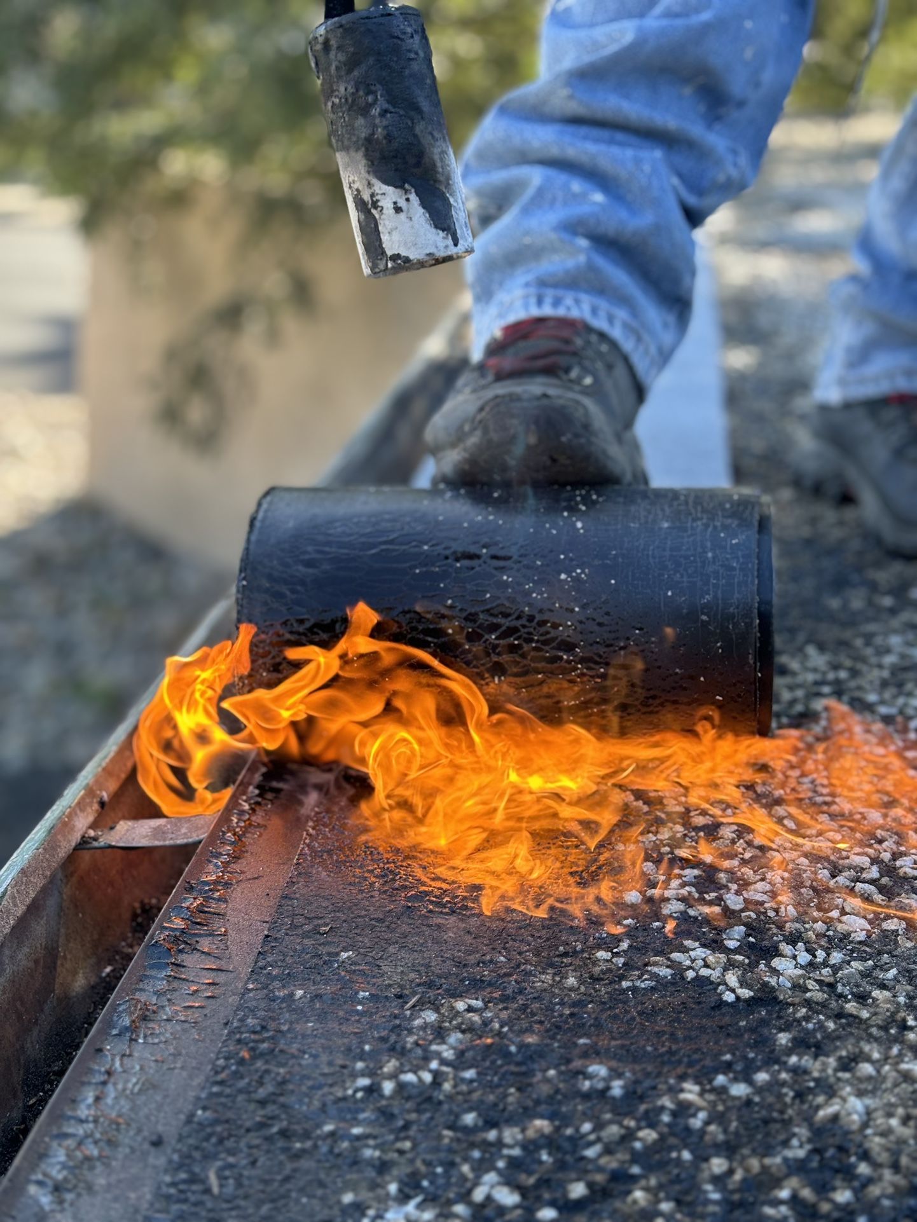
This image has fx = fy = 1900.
What would you say the width of the worn work boot at (542,411) is in cm? Round it. Spell it out.
eleven centimetres
The worn work boot at (542,411) and the black roofing roll at (535,594): distance in cm? Round it. Spell it out.
thirteen centimetres
How big is the black roofing roll along its longest side in cm? Round it. Spell it out.
thirty-four centimetres
How far from the camera would you say the worn work boot at (542,411) is in cm? Round it. Spell it out.
one hundred twenty-five centimetres
